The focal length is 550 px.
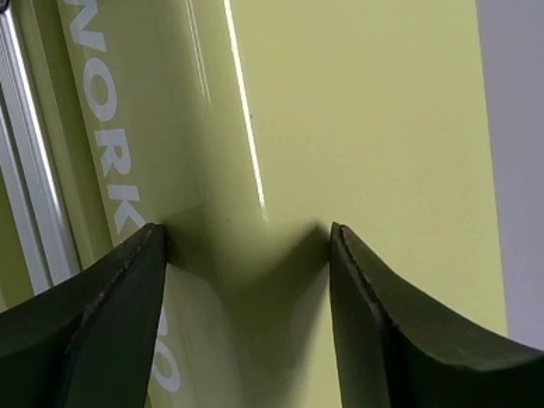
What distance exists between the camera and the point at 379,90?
16.5cm

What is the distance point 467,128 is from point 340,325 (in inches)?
4.52

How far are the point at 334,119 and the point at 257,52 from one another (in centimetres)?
3.2

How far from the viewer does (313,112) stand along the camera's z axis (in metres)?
0.14

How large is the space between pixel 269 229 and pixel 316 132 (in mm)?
30

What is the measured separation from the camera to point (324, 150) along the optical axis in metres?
0.15

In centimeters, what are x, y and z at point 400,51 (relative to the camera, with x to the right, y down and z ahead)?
(4.0, -4.8, 17.1)

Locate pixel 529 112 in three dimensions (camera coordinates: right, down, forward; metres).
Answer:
(0.190, -0.067, 0.400)

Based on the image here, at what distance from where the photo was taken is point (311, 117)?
0.14 meters

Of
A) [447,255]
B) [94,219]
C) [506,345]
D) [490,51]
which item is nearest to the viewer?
[506,345]

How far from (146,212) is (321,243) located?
0.05 meters

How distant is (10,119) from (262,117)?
0.09 meters

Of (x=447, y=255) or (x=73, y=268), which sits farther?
(x=447, y=255)

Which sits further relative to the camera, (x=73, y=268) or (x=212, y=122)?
(x=73, y=268)

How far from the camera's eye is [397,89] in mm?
171

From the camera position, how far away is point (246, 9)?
0.413 ft

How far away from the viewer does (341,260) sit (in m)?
0.12

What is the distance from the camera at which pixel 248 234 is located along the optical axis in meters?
0.13

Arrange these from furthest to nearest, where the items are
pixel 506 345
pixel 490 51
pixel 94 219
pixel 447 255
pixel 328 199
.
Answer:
pixel 490 51 → pixel 447 255 → pixel 94 219 → pixel 328 199 → pixel 506 345

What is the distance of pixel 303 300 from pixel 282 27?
0.229 feet

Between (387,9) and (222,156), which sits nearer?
(222,156)

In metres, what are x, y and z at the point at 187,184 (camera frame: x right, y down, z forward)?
(-0.021, -0.005, 0.133)

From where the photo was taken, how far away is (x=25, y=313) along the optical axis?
8.7cm
